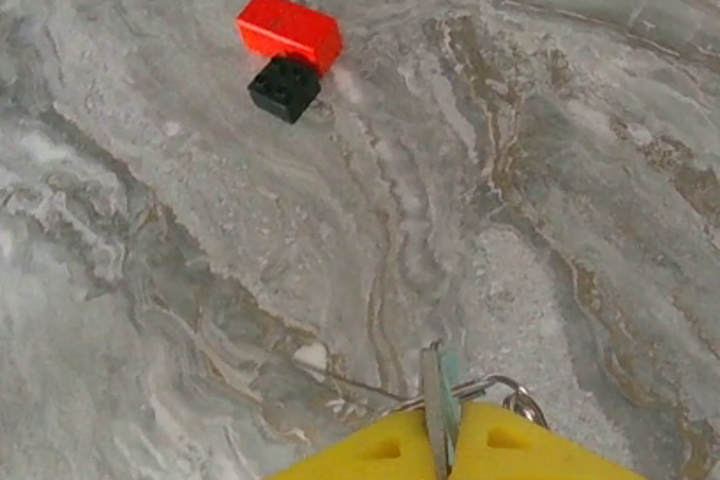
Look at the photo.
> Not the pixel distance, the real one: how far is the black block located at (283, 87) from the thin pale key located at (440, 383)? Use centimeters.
35.7 cm
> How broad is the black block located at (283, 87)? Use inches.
1.5 in
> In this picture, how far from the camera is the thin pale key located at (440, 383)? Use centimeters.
8.7 cm
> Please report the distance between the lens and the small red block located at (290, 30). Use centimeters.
43.0 cm
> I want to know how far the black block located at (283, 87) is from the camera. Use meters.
0.422 m
